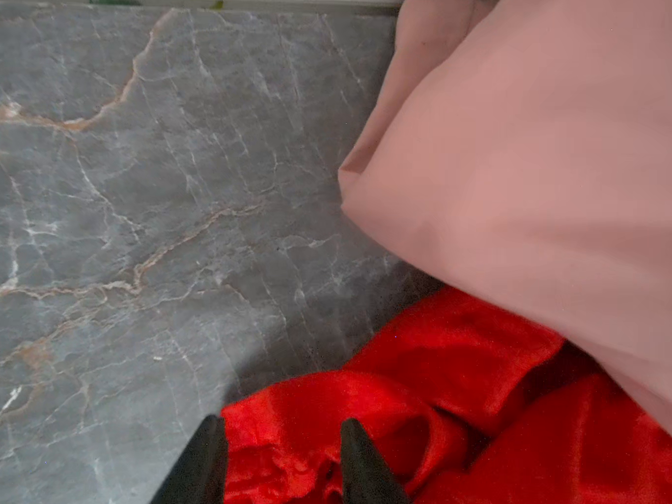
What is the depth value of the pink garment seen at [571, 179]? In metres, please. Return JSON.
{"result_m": 0.097}
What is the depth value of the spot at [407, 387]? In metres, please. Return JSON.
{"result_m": 0.122}
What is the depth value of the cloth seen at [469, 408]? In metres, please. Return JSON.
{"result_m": 0.122}
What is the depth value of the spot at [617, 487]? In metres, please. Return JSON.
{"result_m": 0.121}
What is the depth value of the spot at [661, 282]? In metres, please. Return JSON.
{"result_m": 0.099}
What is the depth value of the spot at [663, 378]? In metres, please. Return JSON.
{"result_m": 0.107}
